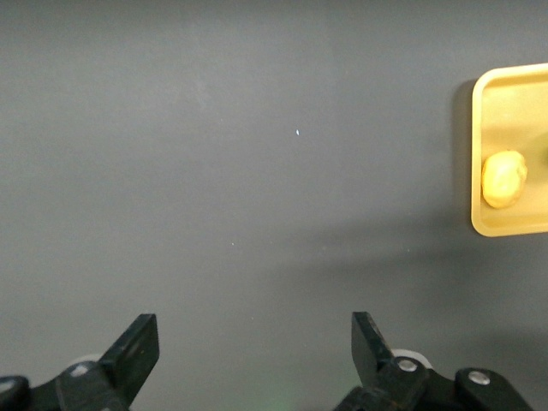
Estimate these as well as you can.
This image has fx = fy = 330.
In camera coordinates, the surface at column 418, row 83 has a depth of 0.526 m.
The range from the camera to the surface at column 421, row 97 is 0.529 m.
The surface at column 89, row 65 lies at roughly 0.527 m from the camera.
